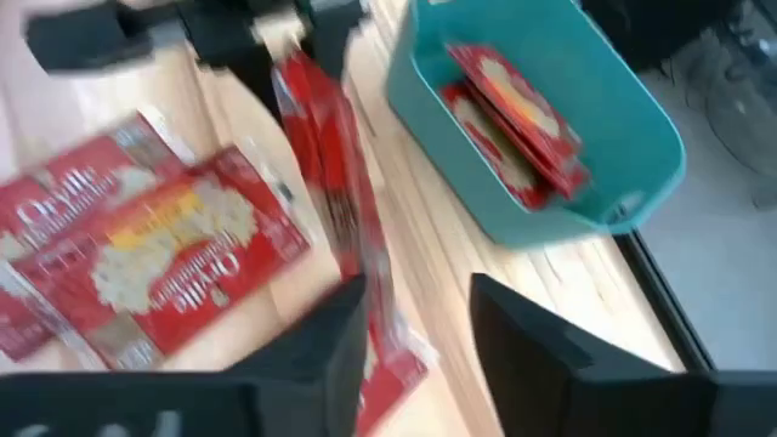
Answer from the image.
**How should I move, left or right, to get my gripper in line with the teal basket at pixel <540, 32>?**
Right

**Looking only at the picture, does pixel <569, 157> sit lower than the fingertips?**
No

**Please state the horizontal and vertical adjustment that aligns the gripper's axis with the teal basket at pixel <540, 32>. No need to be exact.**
Right 15 cm, then up 10 cm

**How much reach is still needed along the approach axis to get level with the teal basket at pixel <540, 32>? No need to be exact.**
37 cm

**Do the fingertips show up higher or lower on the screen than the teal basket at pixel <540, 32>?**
Lower

